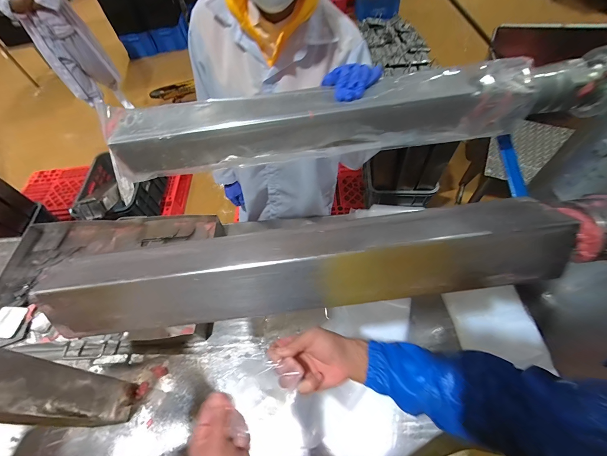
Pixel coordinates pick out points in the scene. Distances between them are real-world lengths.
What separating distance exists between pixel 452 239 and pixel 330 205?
2.774 feet

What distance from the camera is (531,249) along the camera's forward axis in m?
0.300

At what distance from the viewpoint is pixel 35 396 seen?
1.615 ft

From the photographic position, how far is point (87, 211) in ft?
4.472

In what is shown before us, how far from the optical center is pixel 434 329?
74.1 cm

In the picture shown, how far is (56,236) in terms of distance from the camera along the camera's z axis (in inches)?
38.40

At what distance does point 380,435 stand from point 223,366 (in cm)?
43.1

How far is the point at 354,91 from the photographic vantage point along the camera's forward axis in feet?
1.441

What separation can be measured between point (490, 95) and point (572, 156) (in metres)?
0.196

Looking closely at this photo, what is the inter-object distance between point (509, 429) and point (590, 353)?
1.805 ft

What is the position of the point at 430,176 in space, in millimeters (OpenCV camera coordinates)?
(640, -261, 1367)

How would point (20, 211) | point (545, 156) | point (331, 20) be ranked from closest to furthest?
point (331, 20), point (545, 156), point (20, 211)

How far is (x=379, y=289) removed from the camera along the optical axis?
0.318 meters

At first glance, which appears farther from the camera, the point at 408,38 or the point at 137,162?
the point at 408,38

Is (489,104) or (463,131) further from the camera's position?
(463,131)

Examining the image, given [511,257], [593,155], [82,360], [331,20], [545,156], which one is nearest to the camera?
[511,257]

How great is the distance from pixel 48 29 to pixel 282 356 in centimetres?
266.0

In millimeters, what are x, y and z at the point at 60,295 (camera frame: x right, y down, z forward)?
(-273, 75, 305)

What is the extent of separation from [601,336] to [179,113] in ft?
3.241

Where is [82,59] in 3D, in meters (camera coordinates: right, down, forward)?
(-1.638, -1.246, 2.011)

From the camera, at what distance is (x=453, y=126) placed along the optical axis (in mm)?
496

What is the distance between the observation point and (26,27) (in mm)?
1770

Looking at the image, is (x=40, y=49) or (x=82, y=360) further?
(x=40, y=49)
